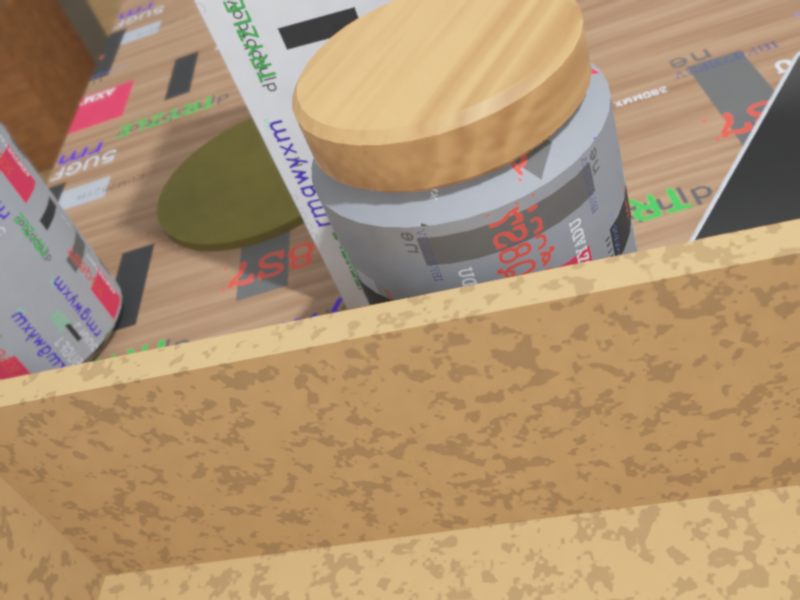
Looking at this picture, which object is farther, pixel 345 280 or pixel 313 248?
pixel 313 248

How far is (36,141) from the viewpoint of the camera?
2.53 metres

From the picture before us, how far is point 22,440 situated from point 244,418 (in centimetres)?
5.4

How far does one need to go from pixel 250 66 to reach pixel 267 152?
0.15 metres

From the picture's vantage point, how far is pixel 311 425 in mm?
190

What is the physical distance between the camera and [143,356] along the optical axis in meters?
0.19

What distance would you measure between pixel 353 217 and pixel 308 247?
0.15 metres

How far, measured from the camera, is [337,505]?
21.1 cm

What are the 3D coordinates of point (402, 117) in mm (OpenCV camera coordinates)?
(0, -34, 161)

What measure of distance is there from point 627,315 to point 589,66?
0.170 feet

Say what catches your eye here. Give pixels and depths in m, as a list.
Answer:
- jar [463,144]: 0.159 m

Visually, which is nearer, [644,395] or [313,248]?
[644,395]

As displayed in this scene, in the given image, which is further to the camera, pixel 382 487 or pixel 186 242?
pixel 186 242

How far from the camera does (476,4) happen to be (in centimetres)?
18.6

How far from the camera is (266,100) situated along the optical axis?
240 mm

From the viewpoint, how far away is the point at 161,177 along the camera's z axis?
40.8cm

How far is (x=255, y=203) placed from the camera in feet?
1.17

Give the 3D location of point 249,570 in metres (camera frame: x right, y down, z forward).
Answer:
(-0.040, 0.072, 0.227)
